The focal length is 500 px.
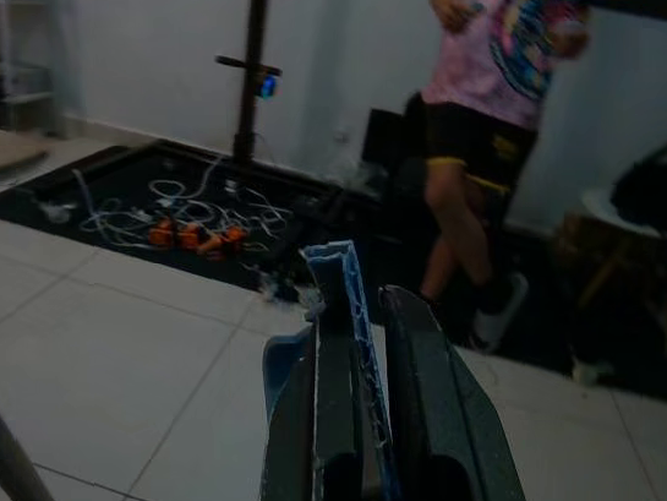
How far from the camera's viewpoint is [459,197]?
4.173 feet

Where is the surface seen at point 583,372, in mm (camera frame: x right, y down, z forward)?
(709, 347, 1440)

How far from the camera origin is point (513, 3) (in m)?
1.190

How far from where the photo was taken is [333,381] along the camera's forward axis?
0.080 meters

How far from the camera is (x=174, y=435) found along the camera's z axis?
1.087 meters

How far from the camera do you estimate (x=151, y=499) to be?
966 millimetres

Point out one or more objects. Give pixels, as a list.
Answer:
- largely hidden blue scrap (349,271)

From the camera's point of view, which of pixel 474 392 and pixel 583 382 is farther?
pixel 583 382

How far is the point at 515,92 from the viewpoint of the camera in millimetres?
1285

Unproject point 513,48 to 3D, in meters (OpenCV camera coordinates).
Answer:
(0.444, -0.499, 1.229)

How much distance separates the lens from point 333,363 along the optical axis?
84 mm

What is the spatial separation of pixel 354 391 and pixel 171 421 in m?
1.156

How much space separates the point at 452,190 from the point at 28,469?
1.027 m

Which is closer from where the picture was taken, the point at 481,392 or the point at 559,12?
the point at 481,392

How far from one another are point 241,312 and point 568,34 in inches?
44.26

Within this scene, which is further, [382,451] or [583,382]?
[583,382]

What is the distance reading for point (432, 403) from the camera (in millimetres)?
76

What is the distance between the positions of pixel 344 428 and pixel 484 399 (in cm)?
2.4
